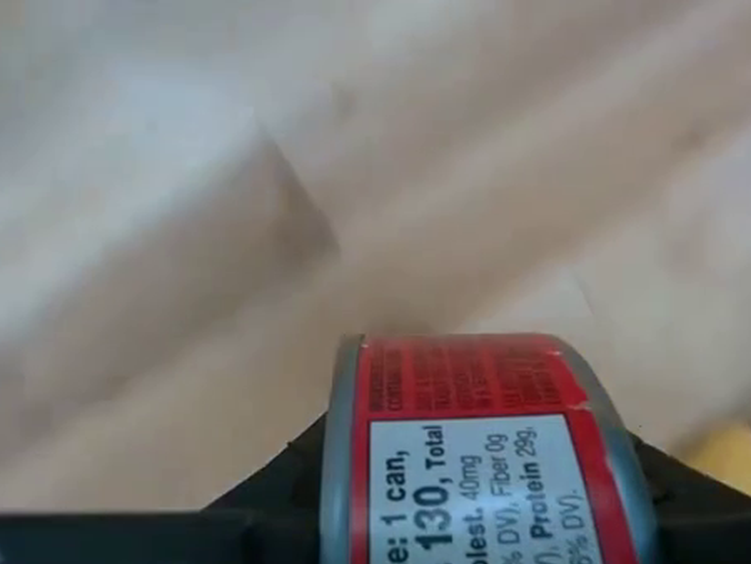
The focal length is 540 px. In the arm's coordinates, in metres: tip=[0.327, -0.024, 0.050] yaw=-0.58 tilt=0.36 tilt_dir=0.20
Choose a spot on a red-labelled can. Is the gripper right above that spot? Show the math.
Red-labelled can: pixel (478, 459)
Going straight down, the gripper lands at: (385, 348)
Offset right in the image: about -0.013 m (as if seen from straight overhead; perspective puts the point's pixel right of the landing spot)
Offset up in the image: about 0.006 m (as if seen from straight overhead; perspective puts the point's pixel below the landing spot)
Image right, in the arm's axes = (cos(yaw), sin(yaw)) = (cos(-0.58), sin(-0.58)) = (0.836, -0.548)
Image up, in the arm's axes = (-sin(yaw), cos(yaw)) = (0.548, 0.836)
Move = offset right * image right + offset up * image up = -0.013 * (0.836, -0.548) + 0.006 * (0.548, 0.836) = (-0.008, 0.012) m
Goal = tip + move = (0.327, -0.024) + (-0.008, 0.012) = (0.319, -0.012) m
Length of the move = sqrt((-0.008)^2 + 0.012^2) = 0.014 m
Lined up (within 0.02 m)? 0.014 < 0.02, so yes
